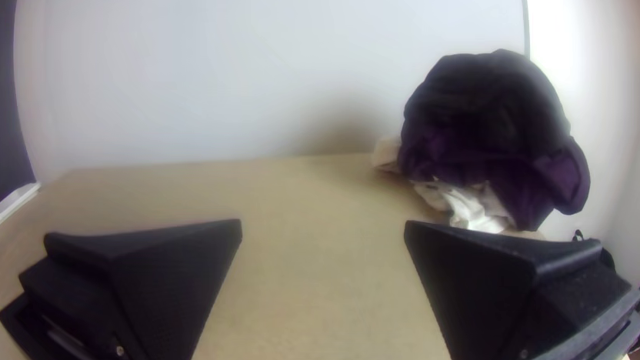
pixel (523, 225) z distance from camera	10.0in.
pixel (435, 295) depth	3.1in.
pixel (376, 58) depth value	23.0in.
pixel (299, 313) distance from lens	8.7in.
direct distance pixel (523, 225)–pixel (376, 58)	19.6in.
